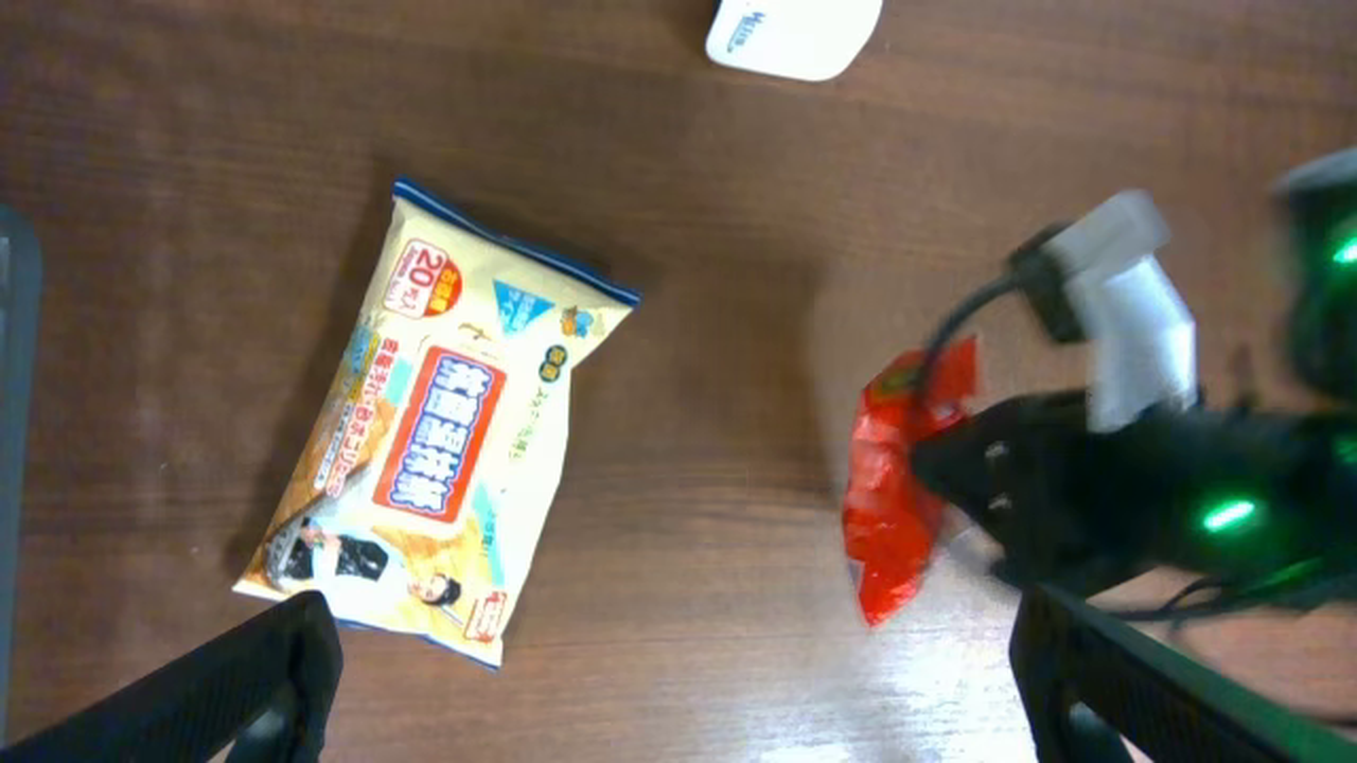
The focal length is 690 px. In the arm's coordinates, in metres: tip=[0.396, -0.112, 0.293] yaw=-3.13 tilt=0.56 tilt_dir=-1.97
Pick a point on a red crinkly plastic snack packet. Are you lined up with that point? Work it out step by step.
Red crinkly plastic snack packet: at (893, 509)
Spot straight below the gripper: (547, 470)
Error right in the image ~ 0.163 m
Error up in the image ~ -0.016 m
Image right, in the arm's axes = (cos(yaw), sin(yaw)) = (cos(-3.13), sin(-3.13)) = (-1.000, -0.012)
Image up, in the arm's axes = (-sin(yaw), cos(yaw)) = (0.012, -1.000)
Move = error right * image right + error up * image up = 0.163 * (-1.000, -0.012) + (-0.016) * (0.012, -1.000) = (-0.163, 0.014) m
Goal = tip + move = (0.396, -0.112) + (-0.163, 0.014) = (0.233, -0.098) m
Length of the move = sqrt((-0.163)**2 + 0.014**2) = 0.164 m
Lined up (within 0.02 m)? 0.164 >= 0.02, so no
